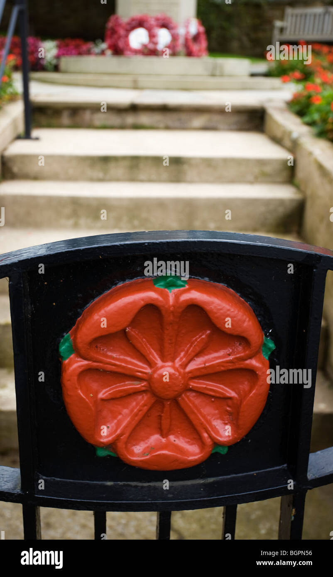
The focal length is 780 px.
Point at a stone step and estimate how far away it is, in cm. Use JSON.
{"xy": [149, 108], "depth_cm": 408.0}
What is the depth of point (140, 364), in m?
1.78
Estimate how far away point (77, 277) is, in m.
1.74
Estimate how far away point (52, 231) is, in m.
3.21
